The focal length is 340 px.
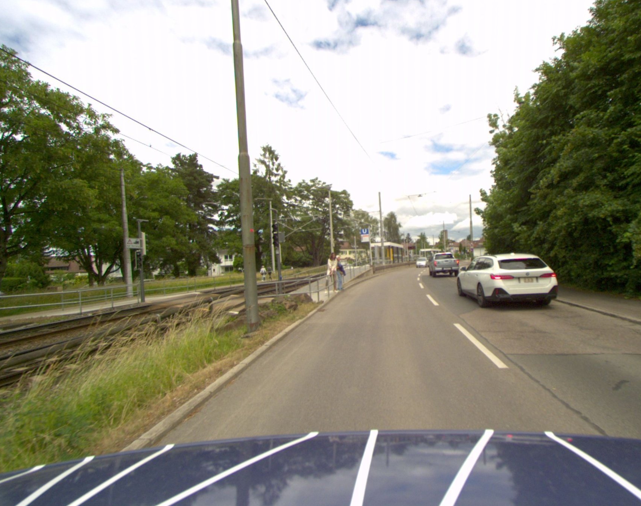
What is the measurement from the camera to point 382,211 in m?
39.7

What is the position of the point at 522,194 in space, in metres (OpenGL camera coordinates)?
(9.12, 2.63, -14.01)

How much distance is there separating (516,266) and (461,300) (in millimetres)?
4320

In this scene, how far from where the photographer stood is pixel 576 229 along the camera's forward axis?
927 centimetres

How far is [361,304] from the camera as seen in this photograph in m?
12.2

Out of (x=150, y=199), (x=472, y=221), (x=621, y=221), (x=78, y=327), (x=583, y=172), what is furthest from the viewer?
(x=472, y=221)

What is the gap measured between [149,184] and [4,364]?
94.9 ft

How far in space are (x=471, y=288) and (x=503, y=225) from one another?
6.80m

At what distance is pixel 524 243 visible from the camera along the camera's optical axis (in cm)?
1528

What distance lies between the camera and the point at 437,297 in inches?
504

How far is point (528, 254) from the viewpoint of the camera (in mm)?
14666

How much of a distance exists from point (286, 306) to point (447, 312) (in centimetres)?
448

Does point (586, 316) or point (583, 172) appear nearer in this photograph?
point (586, 316)

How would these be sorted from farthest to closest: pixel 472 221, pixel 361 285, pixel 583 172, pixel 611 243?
pixel 472 221 > pixel 361 285 > pixel 583 172 > pixel 611 243

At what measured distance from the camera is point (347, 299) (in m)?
13.8

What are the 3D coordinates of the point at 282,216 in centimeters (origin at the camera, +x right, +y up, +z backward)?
(-537, 567, -5579)

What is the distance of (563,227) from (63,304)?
2070 centimetres

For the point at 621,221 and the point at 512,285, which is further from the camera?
the point at 621,221

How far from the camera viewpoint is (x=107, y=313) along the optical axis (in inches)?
646

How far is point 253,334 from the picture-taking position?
7.07m

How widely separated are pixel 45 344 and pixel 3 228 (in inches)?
573

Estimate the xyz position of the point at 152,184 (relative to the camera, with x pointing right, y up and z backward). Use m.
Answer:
(-14.66, 6.13, -34.02)

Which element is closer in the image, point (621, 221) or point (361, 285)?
point (621, 221)
